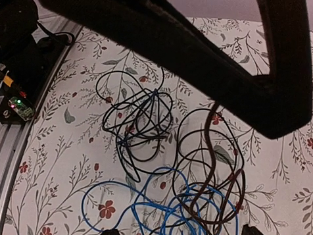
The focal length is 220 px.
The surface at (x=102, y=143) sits 26.0 cm from the camera.
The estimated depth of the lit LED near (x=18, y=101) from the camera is 28.1 cm.
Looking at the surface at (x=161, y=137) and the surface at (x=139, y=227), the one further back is the surface at (x=161, y=137).
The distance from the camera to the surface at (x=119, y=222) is 20.6 cm.
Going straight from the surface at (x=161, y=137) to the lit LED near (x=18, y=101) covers 21.1 cm.
